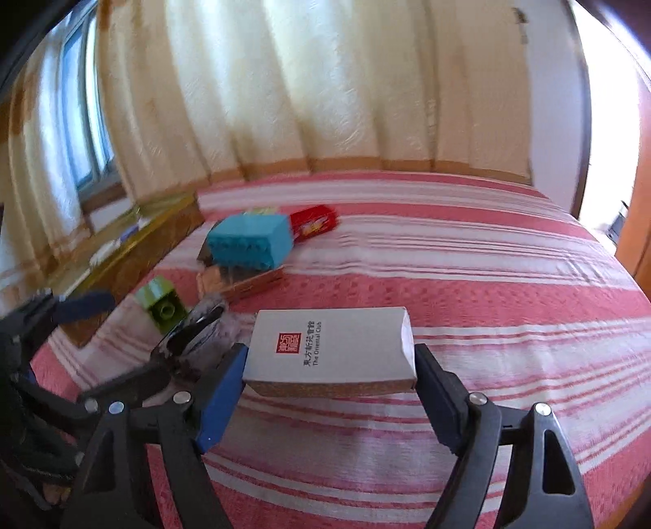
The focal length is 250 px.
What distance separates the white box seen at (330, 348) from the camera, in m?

0.108 m.

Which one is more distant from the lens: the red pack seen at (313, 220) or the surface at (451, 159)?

The surface at (451, 159) is further.

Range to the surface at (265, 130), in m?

Somewhere near 0.447 m.

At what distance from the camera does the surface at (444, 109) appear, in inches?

Close to 14.2 in.

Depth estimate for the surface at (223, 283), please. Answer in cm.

Close to 19.3 cm.

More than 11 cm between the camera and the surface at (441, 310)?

yep

